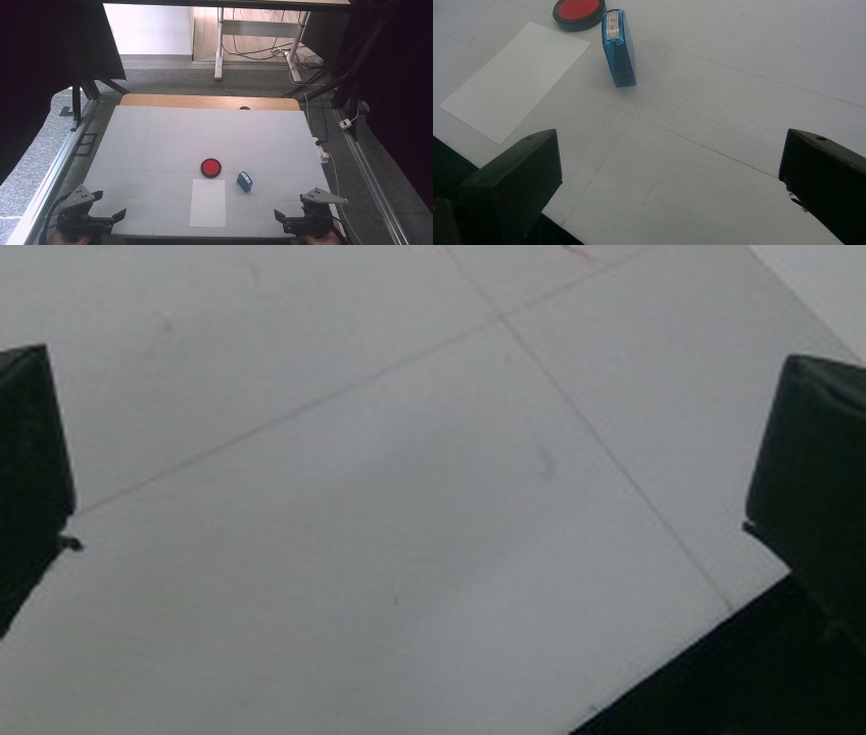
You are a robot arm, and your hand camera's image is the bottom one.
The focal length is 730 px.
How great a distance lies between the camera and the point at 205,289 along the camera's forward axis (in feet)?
0.69

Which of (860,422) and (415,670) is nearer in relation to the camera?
(860,422)

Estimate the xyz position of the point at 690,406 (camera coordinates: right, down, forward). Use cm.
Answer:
(7.8, -2.6, 23.0)

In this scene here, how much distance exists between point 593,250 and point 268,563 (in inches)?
6.09

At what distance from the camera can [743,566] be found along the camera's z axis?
21.2 centimetres

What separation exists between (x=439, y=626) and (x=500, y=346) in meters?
0.09

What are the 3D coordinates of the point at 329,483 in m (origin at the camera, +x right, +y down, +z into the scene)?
(-0.028, -0.002, 0.195)

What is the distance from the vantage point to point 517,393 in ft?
0.72

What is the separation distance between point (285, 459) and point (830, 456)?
0.14 meters

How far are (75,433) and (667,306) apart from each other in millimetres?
188

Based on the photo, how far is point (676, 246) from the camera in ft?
0.84

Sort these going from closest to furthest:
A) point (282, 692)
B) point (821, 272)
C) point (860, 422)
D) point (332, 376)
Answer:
point (860, 422)
point (282, 692)
point (332, 376)
point (821, 272)

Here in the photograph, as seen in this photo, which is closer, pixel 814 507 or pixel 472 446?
pixel 814 507

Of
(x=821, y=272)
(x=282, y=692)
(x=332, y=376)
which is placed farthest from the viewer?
(x=821, y=272)

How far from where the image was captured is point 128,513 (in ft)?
0.59

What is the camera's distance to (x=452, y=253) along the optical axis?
23.6 cm

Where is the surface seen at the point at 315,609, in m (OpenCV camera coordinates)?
(-0.029, 0.030, 0.180)

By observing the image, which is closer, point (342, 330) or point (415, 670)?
point (415, 670)

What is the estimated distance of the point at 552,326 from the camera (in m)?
0.23

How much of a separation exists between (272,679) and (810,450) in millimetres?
127

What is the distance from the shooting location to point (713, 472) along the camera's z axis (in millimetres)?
222

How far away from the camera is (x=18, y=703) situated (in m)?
0.16
